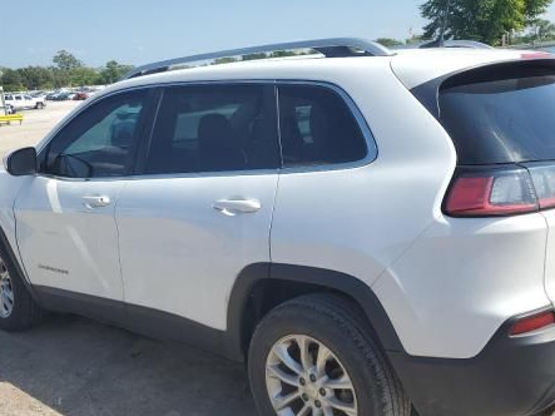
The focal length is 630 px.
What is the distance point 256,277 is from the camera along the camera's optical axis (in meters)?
2.80

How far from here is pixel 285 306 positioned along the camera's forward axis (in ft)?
8.87

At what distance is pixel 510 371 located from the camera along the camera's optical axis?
2175mm

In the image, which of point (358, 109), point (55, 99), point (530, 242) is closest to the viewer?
point (530, 242)

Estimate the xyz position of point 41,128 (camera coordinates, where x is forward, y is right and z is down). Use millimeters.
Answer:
(29648, -10736, -3610)

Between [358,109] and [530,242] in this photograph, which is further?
[358,109]

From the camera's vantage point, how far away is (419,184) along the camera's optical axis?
231 centimetres

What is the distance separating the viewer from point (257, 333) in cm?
283

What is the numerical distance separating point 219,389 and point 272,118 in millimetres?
1654

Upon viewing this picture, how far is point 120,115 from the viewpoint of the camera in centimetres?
378

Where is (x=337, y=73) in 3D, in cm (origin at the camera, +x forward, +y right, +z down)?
(272, 26, -58)

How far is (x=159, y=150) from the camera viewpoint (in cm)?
345

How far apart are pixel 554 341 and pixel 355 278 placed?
76cm

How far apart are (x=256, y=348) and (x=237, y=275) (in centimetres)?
35

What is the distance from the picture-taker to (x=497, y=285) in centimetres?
216

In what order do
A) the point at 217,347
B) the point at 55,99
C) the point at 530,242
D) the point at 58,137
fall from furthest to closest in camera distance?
the point at 55,99 > the point at 58,137 > the point at 217,347 > the point at 530,242

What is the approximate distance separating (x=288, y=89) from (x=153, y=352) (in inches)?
86.6

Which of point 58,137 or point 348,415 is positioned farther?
point 58,137

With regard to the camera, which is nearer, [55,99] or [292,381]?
[292,381]

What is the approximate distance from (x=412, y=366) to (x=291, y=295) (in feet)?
2.48

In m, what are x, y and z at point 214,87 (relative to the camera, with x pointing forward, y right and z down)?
(3.25, -0.31, -0.61)

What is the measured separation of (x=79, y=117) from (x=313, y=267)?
218 cm

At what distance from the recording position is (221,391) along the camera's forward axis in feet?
11.8
